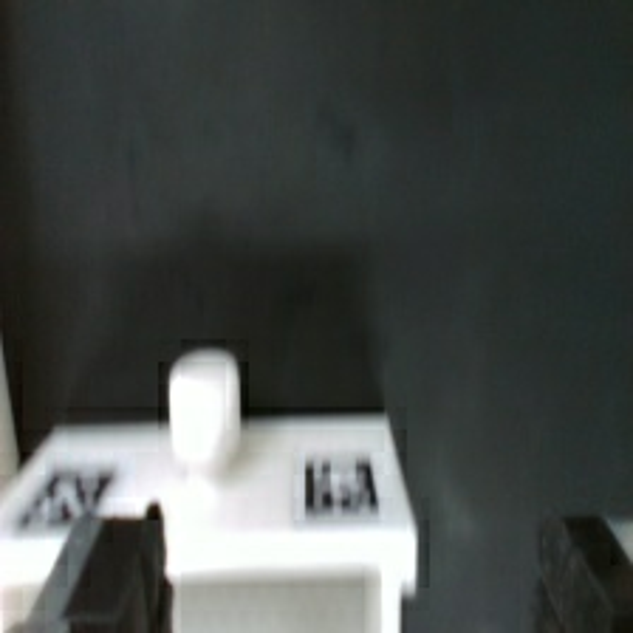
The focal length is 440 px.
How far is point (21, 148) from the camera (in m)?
0.14
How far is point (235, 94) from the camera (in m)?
0.14
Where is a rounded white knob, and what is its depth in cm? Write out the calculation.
Location: (202, 382)
Endpoints: (170, 411), (238, 411)
Size in the image = 238 - 170 = 68 px
True size ≈ 1.9 cm
Depth = focal length · true size / size in the image = 440 · 1.9 / 68 = 12.3 cm
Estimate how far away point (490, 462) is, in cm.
15.9
